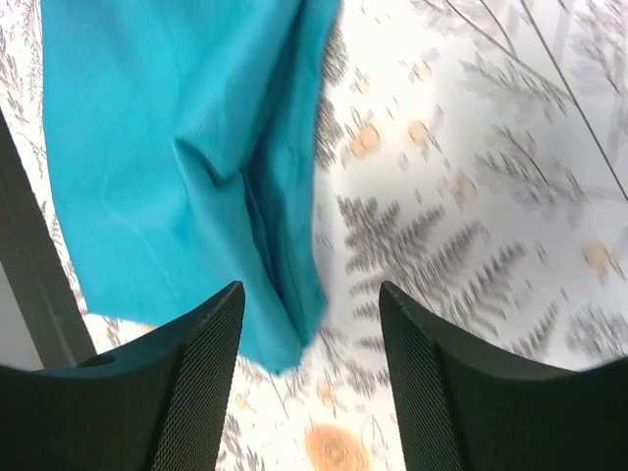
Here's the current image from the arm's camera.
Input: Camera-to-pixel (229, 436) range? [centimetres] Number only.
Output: 29.4
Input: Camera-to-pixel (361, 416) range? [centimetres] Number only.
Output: 22.7
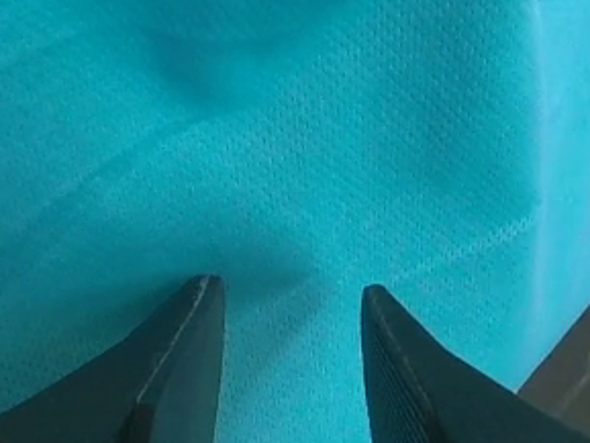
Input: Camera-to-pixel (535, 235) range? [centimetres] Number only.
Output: 17.2
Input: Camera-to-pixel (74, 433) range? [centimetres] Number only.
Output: 7.8
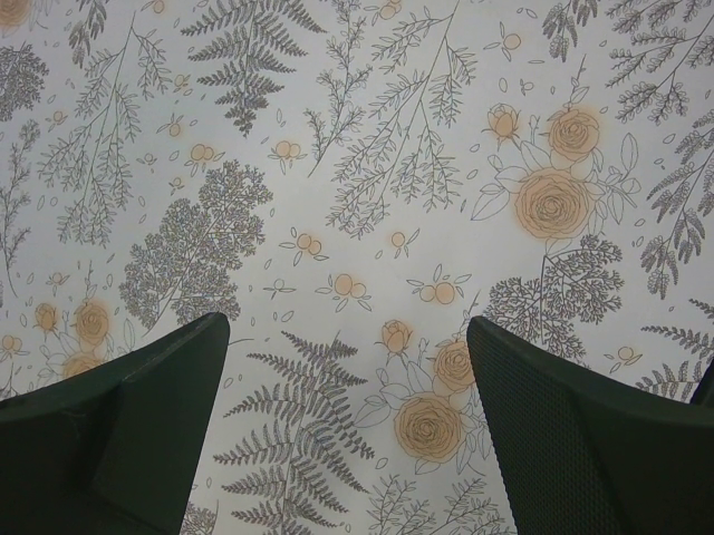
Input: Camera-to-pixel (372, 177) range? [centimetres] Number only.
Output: 26.6
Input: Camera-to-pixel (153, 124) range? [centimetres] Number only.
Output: 29.8
